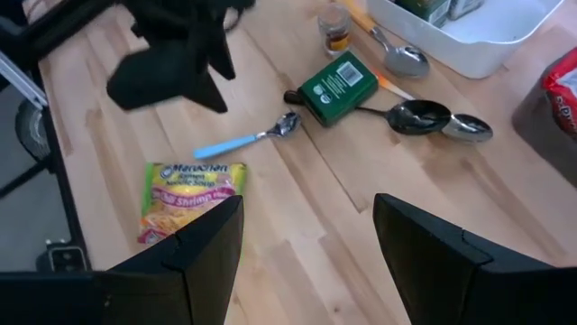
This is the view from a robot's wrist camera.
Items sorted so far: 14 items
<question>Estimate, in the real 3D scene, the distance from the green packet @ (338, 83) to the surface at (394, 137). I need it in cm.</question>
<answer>approx 9.3 cm</answer>
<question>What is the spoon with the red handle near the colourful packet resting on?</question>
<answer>Its handle is blue, and it's on the wooden table.</answer>
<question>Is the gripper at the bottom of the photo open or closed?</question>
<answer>It is open.</answer>
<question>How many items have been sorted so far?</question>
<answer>14 items</answer>
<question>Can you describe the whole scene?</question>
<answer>A wooden table holds several spoons, a small green box, a little jar, a colourful packet and a white container at the top right. Two black gripper fingers reach in from the bottom edge, and another dark mechanical part shows at the top left. Something dark with a red part sits at the right edge.</answer>
